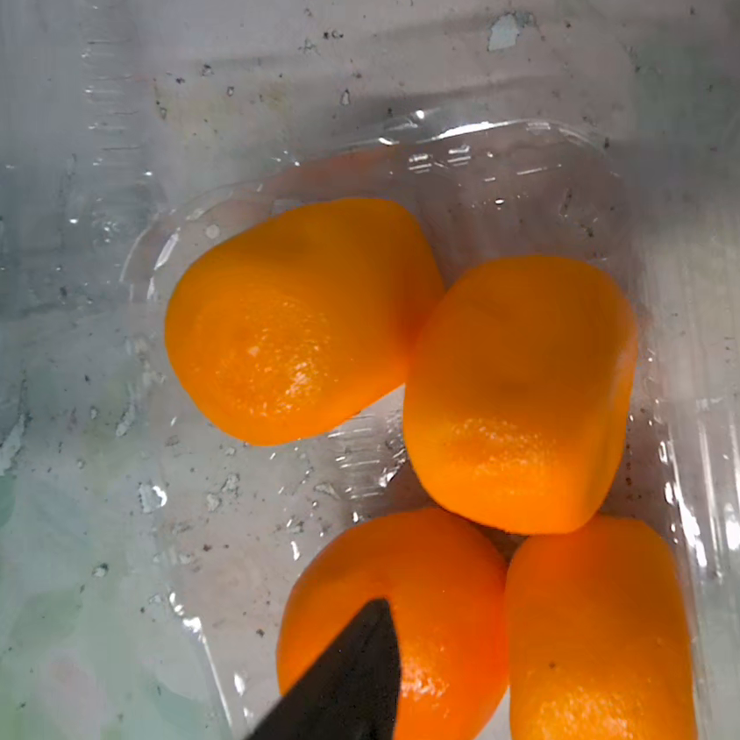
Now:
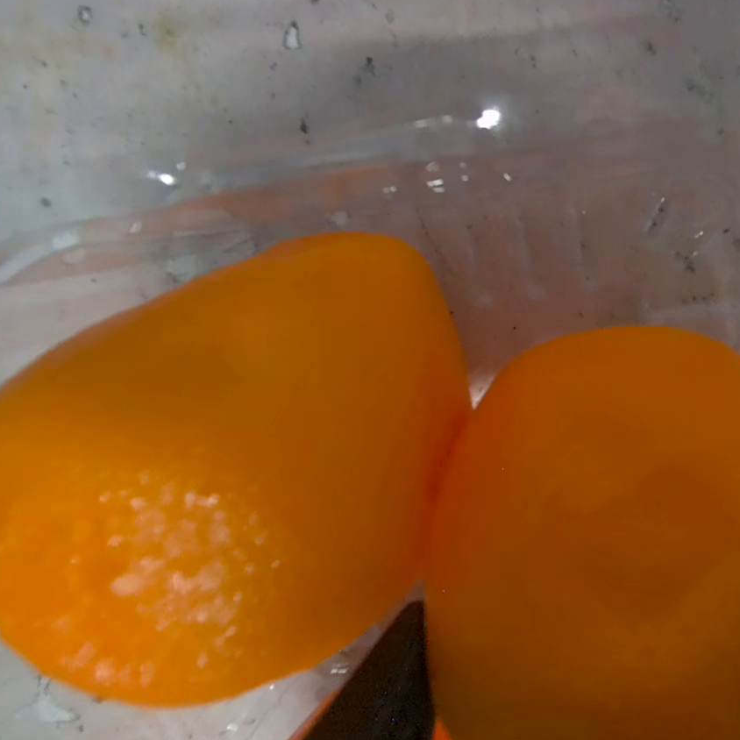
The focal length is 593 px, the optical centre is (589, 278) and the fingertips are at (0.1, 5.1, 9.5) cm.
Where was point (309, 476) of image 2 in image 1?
[337, 292]
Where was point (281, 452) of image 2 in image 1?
[324, 276]
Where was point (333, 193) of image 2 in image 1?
[360, 174]
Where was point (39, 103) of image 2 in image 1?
[202, 143]
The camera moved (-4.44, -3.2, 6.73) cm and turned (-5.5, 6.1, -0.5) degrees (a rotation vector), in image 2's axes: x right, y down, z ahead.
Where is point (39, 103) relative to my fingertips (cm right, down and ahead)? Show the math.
Match in image 1: (202, 143)
Lens distortion: small
Without the rotation = (202, 143) rotated by (5.5, -6.1, 0.5) degrees = (93, 63)
Disparity in x = 93 - 39 = 54 px
Pixels from centre = 93 - 589 = -496 px
Depth = (focal length · move right - pixels from centre · move ahead) / disparity = (593 · (-4.44) - (-496) · 6.73) / 54 = (-2632.92 - (-3338.08)) / 54 = 705.16 / 54 = 13.1 cm
Right of the camera ≈ -12.2 cm
Down from the camera ≈ -3.6 cm
Offset = (right, down, depth) - fingertips = (-12.2, -3.6, 13.1) - (0.1, 5.1, 9.5) = (-12.3, -8.7, 3.6) cm
If I closed now, would that point be between the fingertips? no
